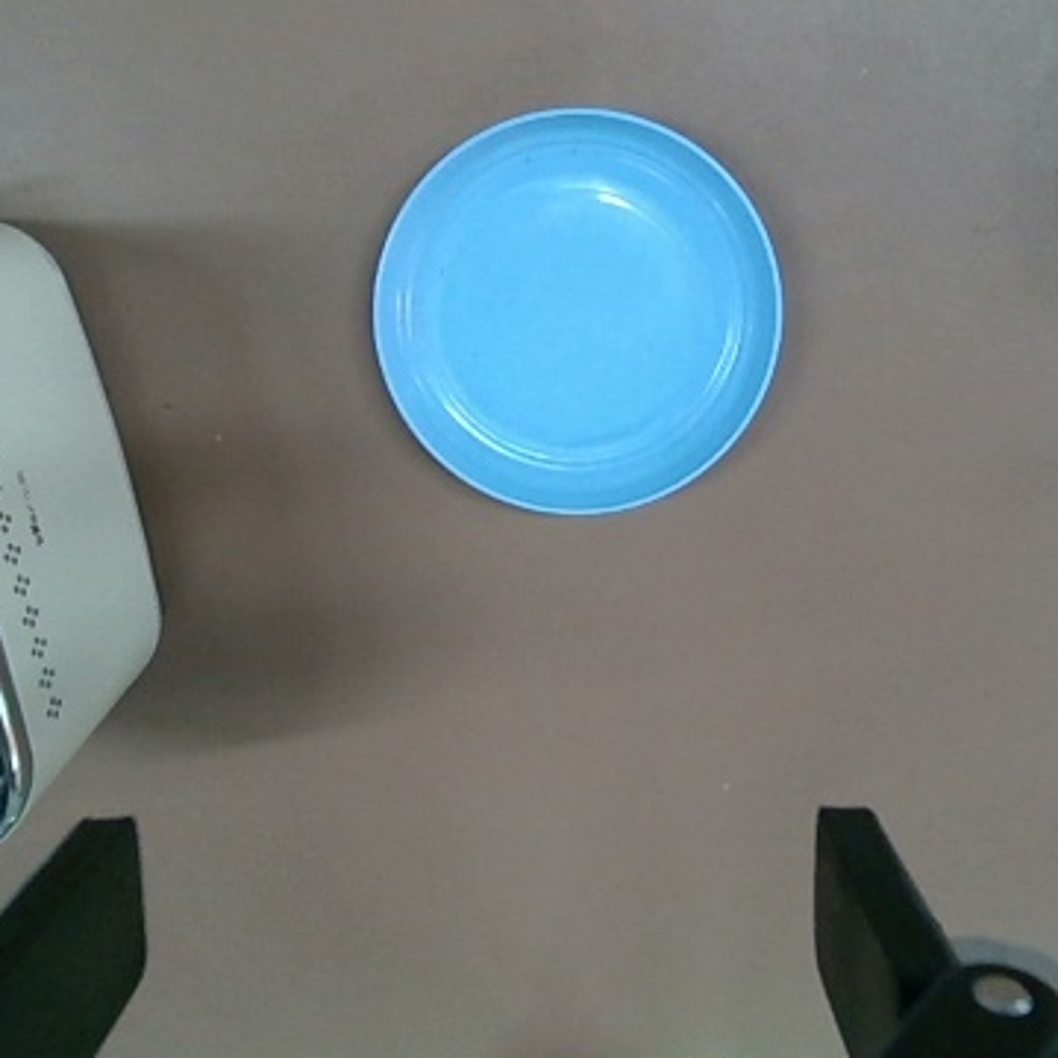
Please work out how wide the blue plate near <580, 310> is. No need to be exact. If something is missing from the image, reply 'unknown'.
20 centimetres
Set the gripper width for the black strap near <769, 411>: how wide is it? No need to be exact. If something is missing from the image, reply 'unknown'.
unknown
